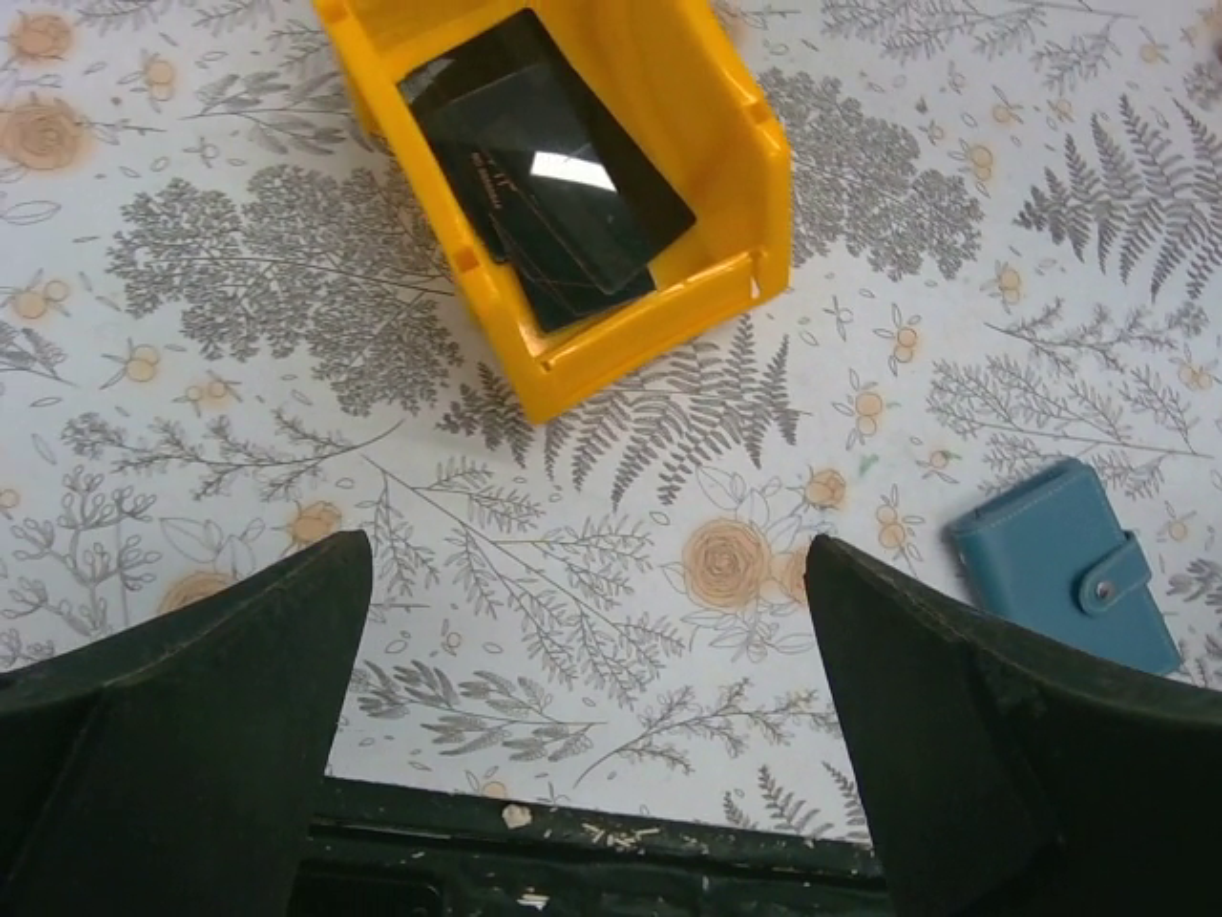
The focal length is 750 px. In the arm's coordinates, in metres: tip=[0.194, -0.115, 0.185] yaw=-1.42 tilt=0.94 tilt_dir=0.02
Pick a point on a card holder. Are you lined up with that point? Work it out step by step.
Card holder: pixel (1054, 564)
Going straight down, the gripper lands at: (521, 527)
Gap right in the picture: about 0.236 m
Gap up in the picture: about -0.016 m
Picture right, in the arm's axes = (cos(yaw), sin(yaw)) = (cos(-1.42), sin(-1.42)) = (0.150, -0.989)
Picture up, in the arm's axes = (-sin(yaw), cos(yaw)) = (0.989, 0.150)
Move = gap right * picture right + gap up * picture up = 0.236 * (0.150, -0.989) + (-0.016) * (0.989, 0.150) = (0.020, -0.236) m
Target = tip + move = (0.194, -0.115) + (0.020, -0.236) = (0.214, -0.351) m
Distance to move = sqrt(0.020^2 + (-0.236)^2) = 0.237 m
Lined up (within 0.02 m)? 0.237 >= 0.02, so no
